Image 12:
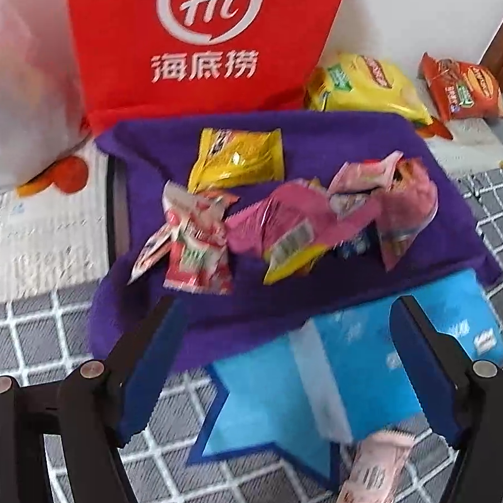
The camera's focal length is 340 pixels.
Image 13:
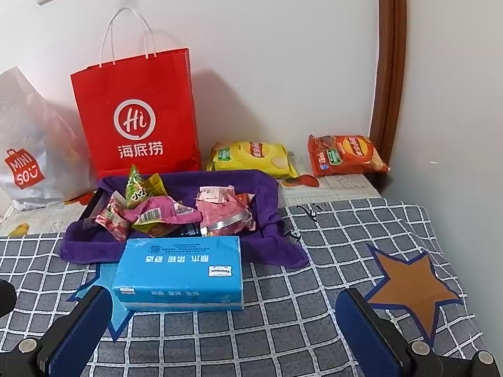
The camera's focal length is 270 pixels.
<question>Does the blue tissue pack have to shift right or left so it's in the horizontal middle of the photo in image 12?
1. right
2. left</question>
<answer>2</answer>
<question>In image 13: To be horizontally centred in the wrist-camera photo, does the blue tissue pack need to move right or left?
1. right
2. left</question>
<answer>1</answer>
